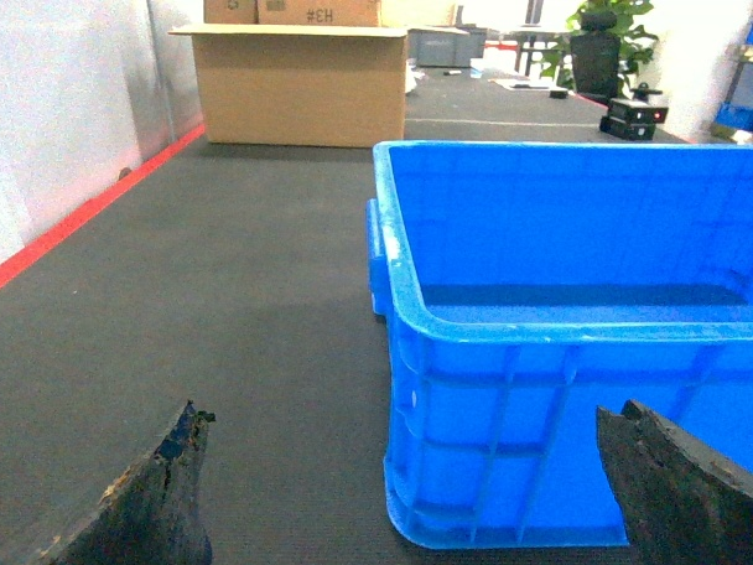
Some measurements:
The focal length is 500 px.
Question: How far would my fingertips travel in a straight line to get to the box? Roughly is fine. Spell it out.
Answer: Fifteen centimetres.

